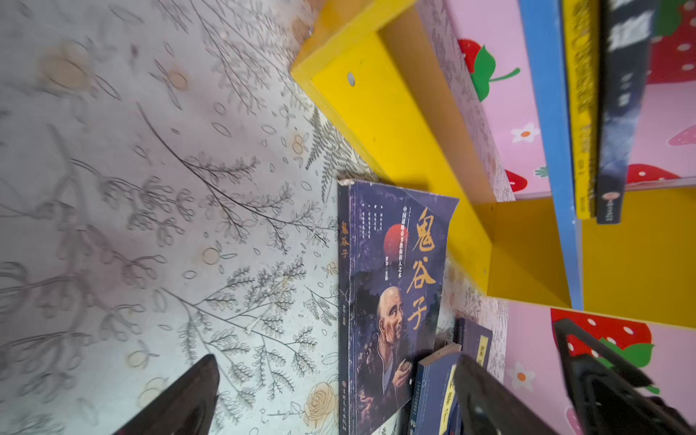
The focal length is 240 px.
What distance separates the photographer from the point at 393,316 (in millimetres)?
243

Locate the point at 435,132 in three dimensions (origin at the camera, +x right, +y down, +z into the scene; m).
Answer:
(0.130, -0.120, 0.323)

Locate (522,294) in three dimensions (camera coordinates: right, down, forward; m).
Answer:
(0.332, 0.111, 0.436)

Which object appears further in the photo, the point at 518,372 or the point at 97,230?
the point at 518,372

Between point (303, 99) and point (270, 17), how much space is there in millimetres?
52

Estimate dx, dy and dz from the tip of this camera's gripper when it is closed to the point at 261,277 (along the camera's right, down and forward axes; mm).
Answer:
(-50, -21, 67)

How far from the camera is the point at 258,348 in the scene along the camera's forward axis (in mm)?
159

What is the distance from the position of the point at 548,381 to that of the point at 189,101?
2.845ft

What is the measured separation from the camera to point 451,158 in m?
0.359

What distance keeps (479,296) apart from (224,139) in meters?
0.510

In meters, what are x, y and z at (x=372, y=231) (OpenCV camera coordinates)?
(0.031, 0.002, 0.218)

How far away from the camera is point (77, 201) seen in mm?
103

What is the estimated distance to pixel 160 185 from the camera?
4.87 inches

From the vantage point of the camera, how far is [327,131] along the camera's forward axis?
20.4 cm

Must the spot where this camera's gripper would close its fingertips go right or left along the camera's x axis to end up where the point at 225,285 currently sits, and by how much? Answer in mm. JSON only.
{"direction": "left", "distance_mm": 66}

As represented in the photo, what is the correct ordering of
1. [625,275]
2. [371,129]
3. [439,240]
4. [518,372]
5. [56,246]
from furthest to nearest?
[518,372] → [625,275] → [439,240] → [371,129] → [56,246]

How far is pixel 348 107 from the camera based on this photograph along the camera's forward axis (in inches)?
8.02

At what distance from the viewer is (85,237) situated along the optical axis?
4.13 inches

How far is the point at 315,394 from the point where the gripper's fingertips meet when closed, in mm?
122

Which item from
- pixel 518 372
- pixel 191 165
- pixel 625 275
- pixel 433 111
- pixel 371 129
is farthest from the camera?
pixel 518 372

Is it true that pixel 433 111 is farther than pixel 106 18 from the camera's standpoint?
Yes

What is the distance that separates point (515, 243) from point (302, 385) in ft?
1.565

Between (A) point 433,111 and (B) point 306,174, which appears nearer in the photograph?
(B) point 306,174

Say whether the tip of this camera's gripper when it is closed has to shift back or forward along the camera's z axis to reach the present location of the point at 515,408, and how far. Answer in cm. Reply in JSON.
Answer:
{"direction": "back", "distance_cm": 2.6}

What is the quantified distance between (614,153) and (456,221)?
9.19 inches

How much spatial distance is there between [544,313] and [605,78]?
734 mm

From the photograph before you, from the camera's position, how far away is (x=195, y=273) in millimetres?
134
